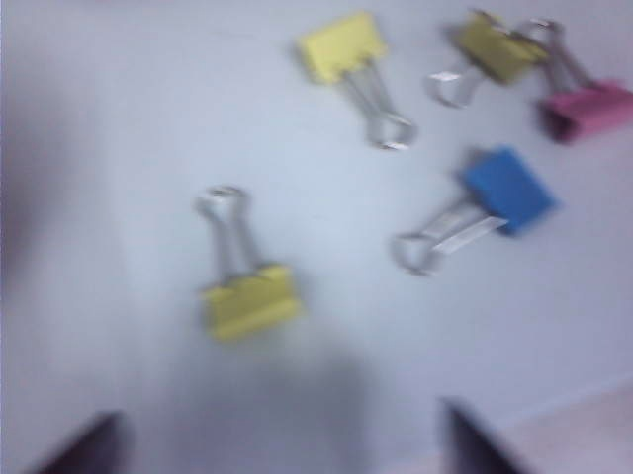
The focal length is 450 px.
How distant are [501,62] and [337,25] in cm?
5.6

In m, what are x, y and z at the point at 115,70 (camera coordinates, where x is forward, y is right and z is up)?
(0.156, -0.072, 0.058)

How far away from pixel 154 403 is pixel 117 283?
3.7 cm

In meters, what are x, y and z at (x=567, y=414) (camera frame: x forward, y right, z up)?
(0.124, 0.067, -0.049)

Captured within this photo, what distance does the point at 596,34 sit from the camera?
0.155 meters

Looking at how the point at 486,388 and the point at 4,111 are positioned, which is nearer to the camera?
the point at 486,388

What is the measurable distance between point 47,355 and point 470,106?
0.151 meters

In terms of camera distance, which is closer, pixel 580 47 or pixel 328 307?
pixel 328 307

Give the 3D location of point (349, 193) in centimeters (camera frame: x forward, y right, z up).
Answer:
(14.2, 0.8, 1.4)

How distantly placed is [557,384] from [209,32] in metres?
0.159

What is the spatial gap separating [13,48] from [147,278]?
0.333ft

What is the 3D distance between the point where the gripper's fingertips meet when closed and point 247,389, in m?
0.035

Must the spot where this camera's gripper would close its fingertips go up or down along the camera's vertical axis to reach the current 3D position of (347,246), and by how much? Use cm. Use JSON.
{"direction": "up", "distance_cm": 3.5}

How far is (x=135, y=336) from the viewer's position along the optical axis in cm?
13.2

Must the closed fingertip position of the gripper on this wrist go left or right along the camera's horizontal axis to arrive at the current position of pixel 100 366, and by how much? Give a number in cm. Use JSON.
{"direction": "left", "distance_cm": 5.5}

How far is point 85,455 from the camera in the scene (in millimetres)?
81

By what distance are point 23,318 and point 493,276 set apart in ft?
0.459

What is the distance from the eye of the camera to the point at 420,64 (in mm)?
153

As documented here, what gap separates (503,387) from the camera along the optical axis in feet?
0.413

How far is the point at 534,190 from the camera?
0.436ft

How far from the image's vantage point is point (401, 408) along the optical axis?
125 millimetres

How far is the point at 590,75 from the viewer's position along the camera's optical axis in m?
0.151

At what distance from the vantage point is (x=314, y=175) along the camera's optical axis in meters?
0.144

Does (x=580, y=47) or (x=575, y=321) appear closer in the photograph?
(x=575, y=321)

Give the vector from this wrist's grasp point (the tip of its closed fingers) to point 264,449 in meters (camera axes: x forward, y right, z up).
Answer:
(0.028, -0.007, -0.020)
